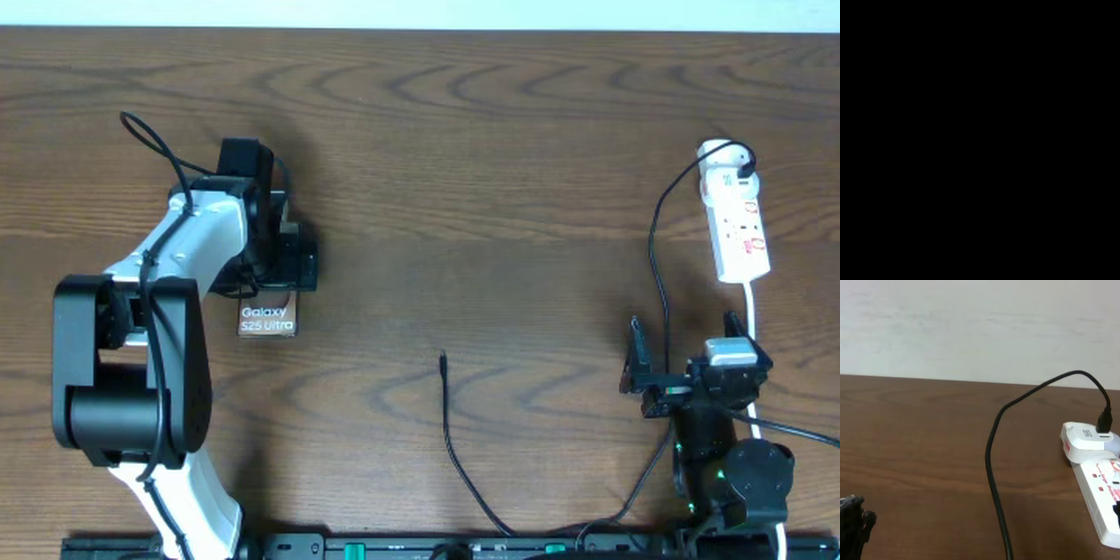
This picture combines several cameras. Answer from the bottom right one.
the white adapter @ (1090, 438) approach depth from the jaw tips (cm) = 24.7
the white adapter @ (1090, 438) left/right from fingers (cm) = right 14.6
